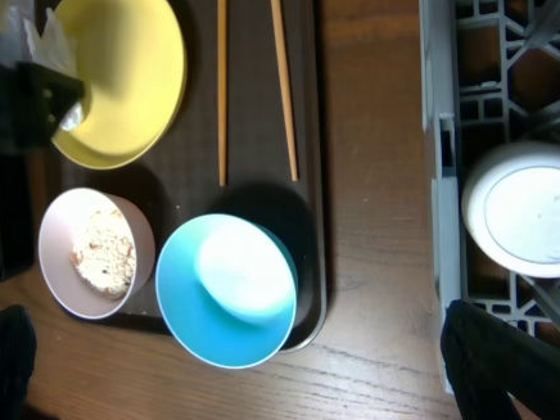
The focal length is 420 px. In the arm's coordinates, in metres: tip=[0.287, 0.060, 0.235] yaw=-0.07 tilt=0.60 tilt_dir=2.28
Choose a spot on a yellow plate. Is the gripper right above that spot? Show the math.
Yellow plate: pixel (114, 13)
Spot straight below the gripper: (370, 229)
Error right in the image ~ -0.237 m
Error up in the image ~ 0.198 m
Image right, in the arm's axes = (cos(yaw), sin(yaw)) = (cos(-0.07), sin(-0.07)) = (0.998, -0.070)
Image up, in the arm's axes = (-sin(yaw), cos(yaw)) = (0.070, 0.998)
Move = error right * image right + error up * image up = -0.237 * (0.998, -0.070) + 0.198 * (0.070, 0.998) = (-0.223, 0.214) m
Target = tip + move = (0.287, 0.060) + (-0.223, 0.214) = (0.064, 0.274) m
Distance to move = sqrt((-0.223)**2 + 0.214**2) = 0.309 m
Lined up (within 0.02 m)? 0.309 >= 0.02, so no
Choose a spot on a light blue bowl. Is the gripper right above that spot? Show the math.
Light blue bowl: pixel (231, 341)
Spot straight below the gripper: (370, 229)
Error right in the image ~ -0.107 m
Error up in the image ~ -0.098 m
Image right, in the arm's axes = (cos(yaw), sin(yaw)) = (cos(-0.07), sin(-0.07)) = (0.998, -0.070)
Image up, in the arm's axes = (-sin(yaw), cos(yaw)) = (0.070, 0.998)
Move = error right * image right + error up * image up = -0.107 * (0.998, -0.070) + (-0.098) * (0.070, 0.998) = (-0.114, -0.090) m
Target = tip + move = (0.287, 0.060) + (-0.114, -0.090) = (0.173, -0.030) m
Distance to move = sqrt((-0.114)**2 + (-0.090)**2) = 0.145 m
Lined up (within 0.02 m)? 0.145 >= 0.02, so no
